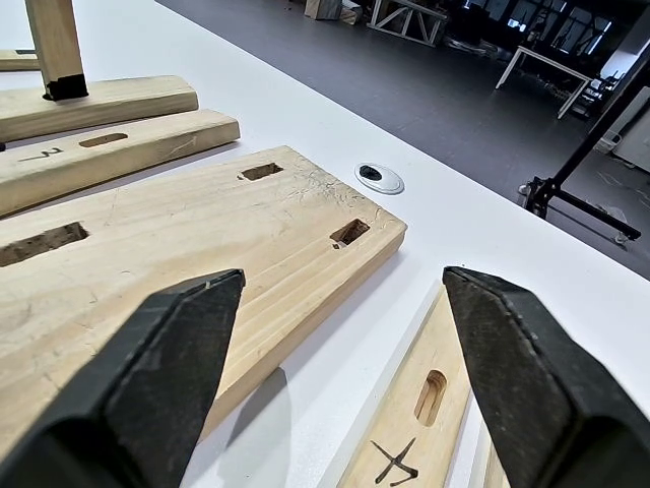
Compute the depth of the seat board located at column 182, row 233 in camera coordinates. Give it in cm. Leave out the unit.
17.5
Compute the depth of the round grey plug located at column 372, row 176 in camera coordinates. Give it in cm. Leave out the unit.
33.3
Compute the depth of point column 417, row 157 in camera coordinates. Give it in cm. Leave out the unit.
40.1
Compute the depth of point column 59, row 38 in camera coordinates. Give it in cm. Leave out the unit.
21.2
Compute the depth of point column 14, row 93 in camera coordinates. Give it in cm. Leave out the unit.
22.2
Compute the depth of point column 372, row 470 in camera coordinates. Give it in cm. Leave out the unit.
12.1
